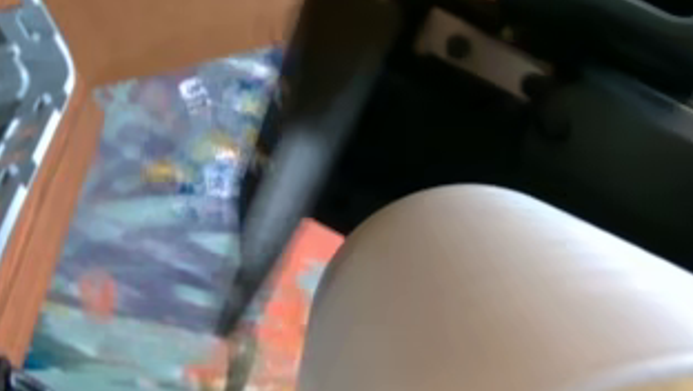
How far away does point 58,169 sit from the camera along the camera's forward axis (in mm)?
726

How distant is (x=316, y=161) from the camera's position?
0.445 feet

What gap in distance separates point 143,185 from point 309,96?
850 millimetres

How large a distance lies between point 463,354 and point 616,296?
19mm

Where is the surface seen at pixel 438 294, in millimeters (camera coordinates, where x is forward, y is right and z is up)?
(96, 12, -13)

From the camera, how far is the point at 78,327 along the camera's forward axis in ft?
3.869

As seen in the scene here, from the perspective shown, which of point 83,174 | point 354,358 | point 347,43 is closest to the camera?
point 354,358

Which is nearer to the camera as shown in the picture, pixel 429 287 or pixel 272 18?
pixel 429 287

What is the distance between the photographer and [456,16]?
17.3 centimetres

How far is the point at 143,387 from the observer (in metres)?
1.301

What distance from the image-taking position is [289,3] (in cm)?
78.9

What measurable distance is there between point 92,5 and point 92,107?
125mm

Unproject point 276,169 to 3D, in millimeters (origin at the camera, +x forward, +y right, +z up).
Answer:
(135, -13, 5)

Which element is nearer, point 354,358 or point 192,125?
point 354,358

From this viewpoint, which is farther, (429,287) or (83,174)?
(83,174)

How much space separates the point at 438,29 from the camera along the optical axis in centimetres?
17.1

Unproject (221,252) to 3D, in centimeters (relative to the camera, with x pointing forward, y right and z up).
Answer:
(105.6, -18.7, -8.4)

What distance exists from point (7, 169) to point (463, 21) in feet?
1.406

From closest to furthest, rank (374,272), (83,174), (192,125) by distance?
(374,272) → (83,174) → (192,125)

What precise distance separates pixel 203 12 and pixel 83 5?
0.129m

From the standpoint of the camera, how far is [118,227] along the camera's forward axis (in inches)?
39.41

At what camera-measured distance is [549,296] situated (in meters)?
0.086

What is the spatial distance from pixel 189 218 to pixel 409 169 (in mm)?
853
